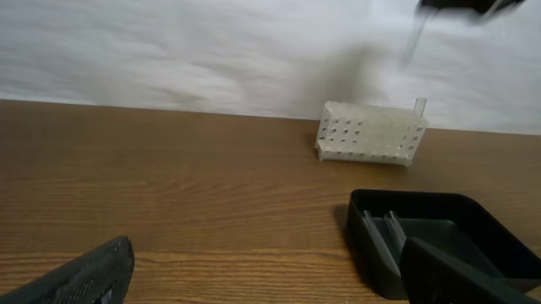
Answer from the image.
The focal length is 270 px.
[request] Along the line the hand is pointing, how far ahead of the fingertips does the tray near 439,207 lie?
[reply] 241 mm
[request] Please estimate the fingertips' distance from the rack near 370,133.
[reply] 435 mm
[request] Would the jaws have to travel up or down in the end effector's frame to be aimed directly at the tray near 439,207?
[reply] down
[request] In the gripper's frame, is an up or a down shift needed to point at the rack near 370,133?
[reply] down
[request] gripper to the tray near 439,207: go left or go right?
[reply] right
